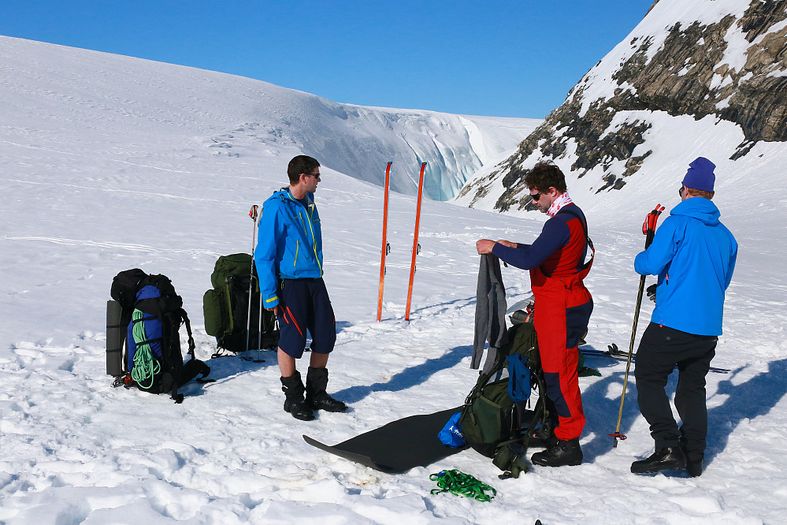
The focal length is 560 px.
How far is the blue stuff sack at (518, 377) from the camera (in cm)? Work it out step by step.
Opposite edges: (516, 353), (519, 402)
Physical size ≈ 32.9 cm
Size in pixels = √((519 - 516)² + (402 - 353)²) = 49 px
Distance from the camera = focal length × physical size / size in pixels = 560 × 32.9 / 49 = 376.0 cm
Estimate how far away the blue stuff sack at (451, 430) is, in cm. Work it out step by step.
Opposite edges: (455, 412), (455, 448)
Physical size ≈ 24.8 cm
Size in pixels = 448 - 412 = 36 px
Distance from the camera = focal length × physical size / size in pixels = 560 × 24.8 / 36 = 385.8 cm
